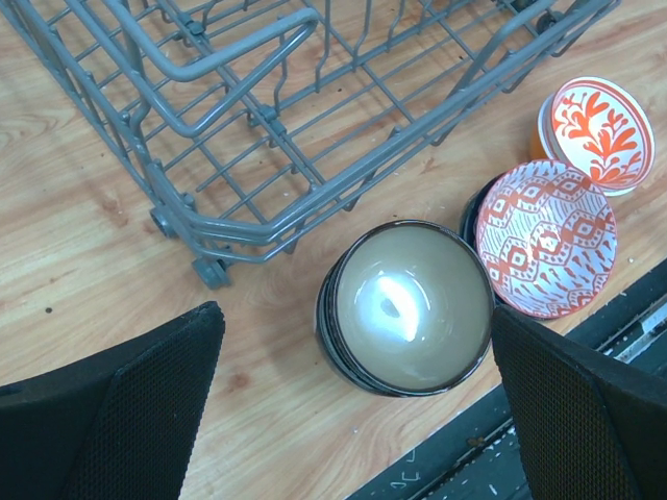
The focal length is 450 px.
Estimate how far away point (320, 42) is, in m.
0.46
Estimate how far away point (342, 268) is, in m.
0.28
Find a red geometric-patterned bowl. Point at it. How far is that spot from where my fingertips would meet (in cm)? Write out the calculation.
Where the fingertips would meet: at (354, 310), depth ≈ 14.9 cm
Red geometric-patterned bowl: at (546, 221), depth ≈ 37.7 cm
Ahead = object depth − fingertip depth = 37.7 − 14.9 = 22.8 cm
Right of the fingertips ≈ 16.0 cm
Down from the fingertips ≈ -4.6 cm
Total distance = √(ahead² + right² + down²) = √(22.8² + 16.0² + (-4.6)²) = 28.2 cm
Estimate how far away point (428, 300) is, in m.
0.33
